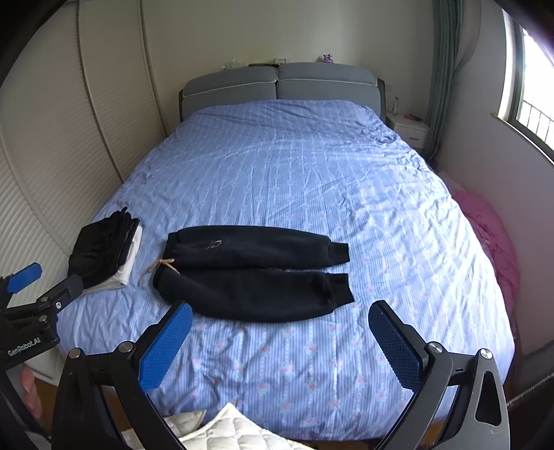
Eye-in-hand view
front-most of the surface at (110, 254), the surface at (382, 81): surface at (110, 254)
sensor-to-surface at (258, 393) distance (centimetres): 35.7
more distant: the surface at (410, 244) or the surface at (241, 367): surface at (410, 244)
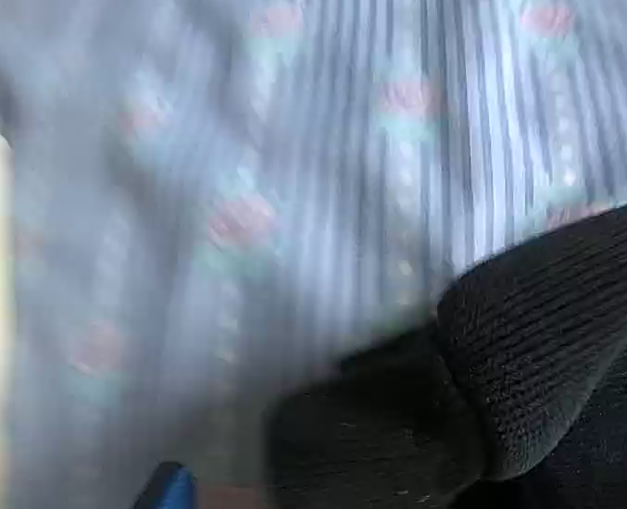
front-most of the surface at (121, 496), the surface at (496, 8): surface at (121, 496)
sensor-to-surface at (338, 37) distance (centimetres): 19.8
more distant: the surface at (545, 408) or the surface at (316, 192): surface at (316, 192)
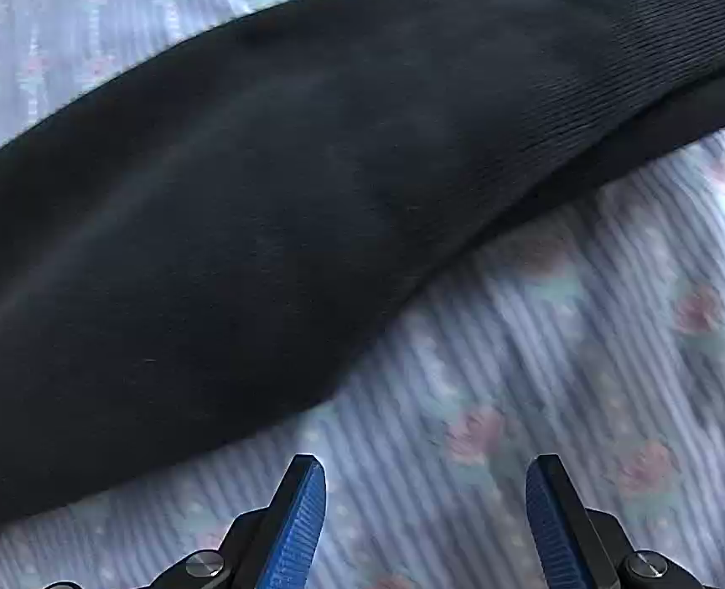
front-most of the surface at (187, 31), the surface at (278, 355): surface at (278, 355)
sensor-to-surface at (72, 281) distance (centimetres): 15.9
